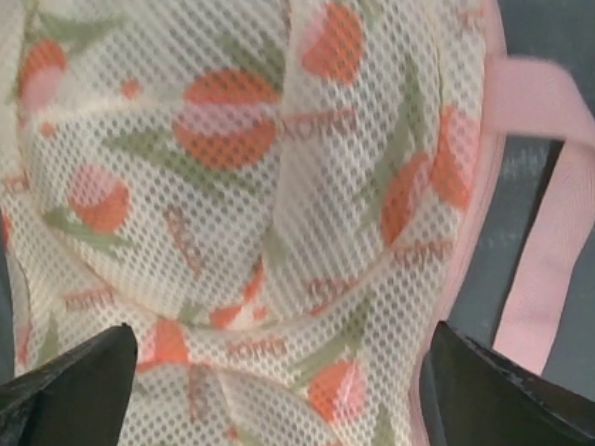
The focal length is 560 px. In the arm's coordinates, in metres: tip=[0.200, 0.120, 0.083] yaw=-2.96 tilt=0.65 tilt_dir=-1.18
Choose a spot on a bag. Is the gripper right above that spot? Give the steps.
Bag: pixel (250, 114)
Where the gripper would land: (300, 299)
Error right in the picture ≈ -0.013 m
Error up in the picture ≈ 0.058 m
Picture right, in the arm's axes = (cos(yaw), sin(yaw)) = (cos(-2.96), sin(-2.96)) = (-0.984, -0.181)
Picture up, in the arm's axes = (-sin(yaw), cos(yaw)) = (0.181, -0.984)
Move = error right × picture right + error up × picture up = -0.013 × (-0.984, -0.181) + 0.058 × (0.181, -0.984) = (0.023, -0.055) m
Goal = tip + move = (0.200, 0.120) + (0.023, -0.055) = (0.223, 0.065) m
Length of the move = √(0.023² + (-0.055)²) = 0.060 m
Lined up (within 0.02 m)? 0.060 ≥ 0.02, so no
